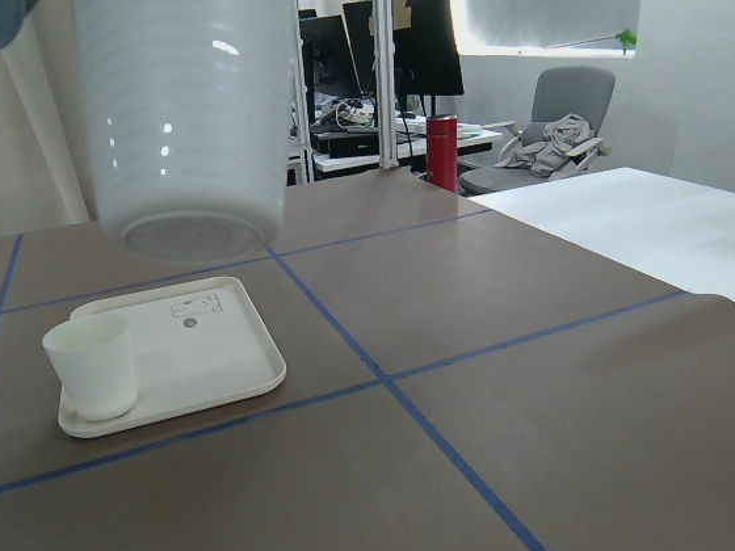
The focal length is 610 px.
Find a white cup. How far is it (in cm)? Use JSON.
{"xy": [89, 346], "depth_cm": 58.4}
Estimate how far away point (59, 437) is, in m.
0.563
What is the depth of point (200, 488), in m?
0.485
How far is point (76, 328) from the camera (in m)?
0.583
